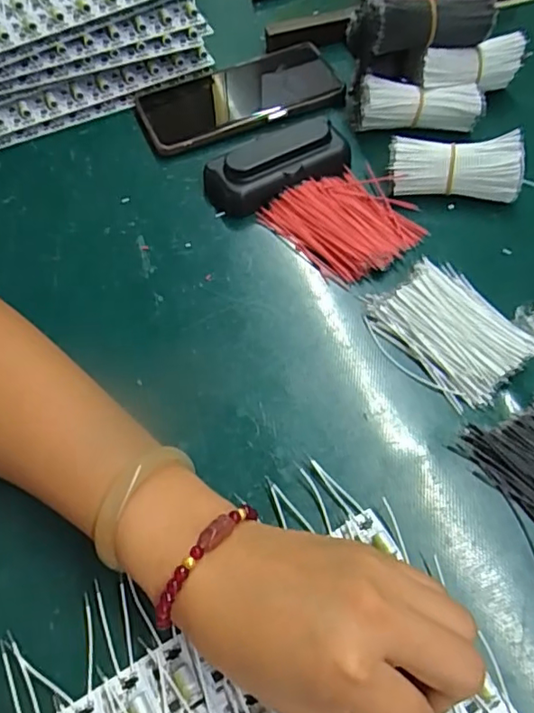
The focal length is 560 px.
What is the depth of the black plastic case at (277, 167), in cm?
41.5
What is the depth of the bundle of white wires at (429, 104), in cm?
42.4
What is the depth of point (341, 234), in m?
0.382
